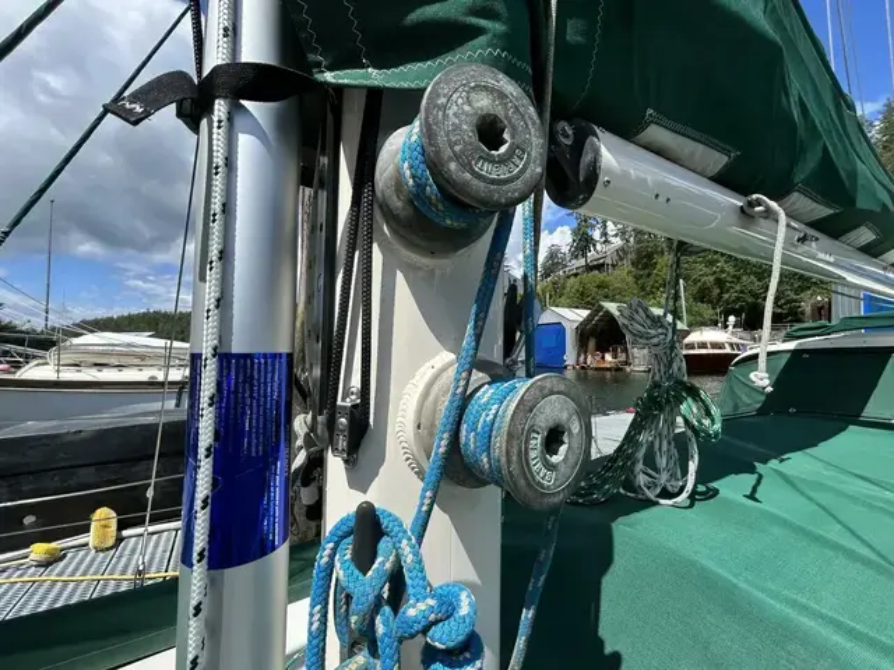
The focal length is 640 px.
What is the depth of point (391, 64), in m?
0.594
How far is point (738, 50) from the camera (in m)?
0.943
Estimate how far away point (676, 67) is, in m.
0.879
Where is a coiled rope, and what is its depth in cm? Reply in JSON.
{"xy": [655, 415], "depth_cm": 127.0}
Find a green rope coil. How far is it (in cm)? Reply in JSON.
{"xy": [647, 433], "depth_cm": 125.7}
